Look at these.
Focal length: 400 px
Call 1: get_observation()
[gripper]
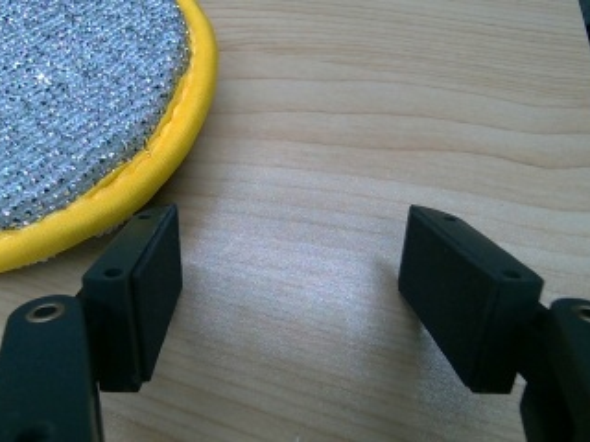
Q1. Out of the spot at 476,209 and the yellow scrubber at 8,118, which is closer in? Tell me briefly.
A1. The yellow scrubber at 8,118, it seems.

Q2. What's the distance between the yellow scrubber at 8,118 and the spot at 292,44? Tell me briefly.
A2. About 10.3 centimeters apart.

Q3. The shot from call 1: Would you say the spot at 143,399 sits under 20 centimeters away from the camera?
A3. Yes

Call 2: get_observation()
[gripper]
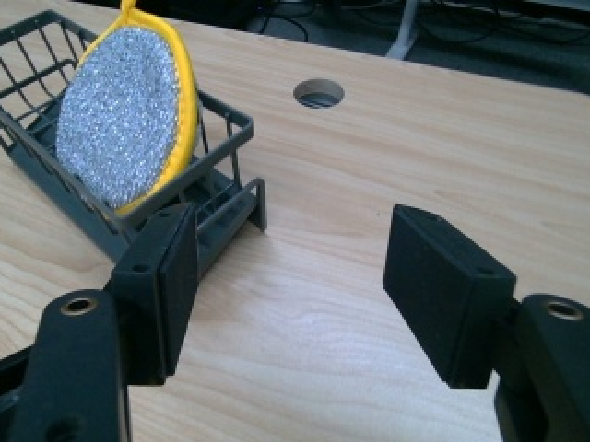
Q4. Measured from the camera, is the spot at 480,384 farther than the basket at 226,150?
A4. No

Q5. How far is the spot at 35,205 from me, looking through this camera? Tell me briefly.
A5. Around 31.1 centimeters.

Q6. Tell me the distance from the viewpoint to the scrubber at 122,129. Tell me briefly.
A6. Roughly 21.8 centimeters.

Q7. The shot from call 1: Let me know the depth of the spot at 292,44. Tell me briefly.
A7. 15.5 centimeters or so.

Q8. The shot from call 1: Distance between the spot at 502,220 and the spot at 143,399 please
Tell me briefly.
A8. Around 11.1 centimeters.

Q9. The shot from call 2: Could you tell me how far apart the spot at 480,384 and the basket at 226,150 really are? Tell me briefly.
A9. ~16.1 centimeters

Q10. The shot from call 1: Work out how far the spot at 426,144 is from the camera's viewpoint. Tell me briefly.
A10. Looks like 13.6 centimeters.

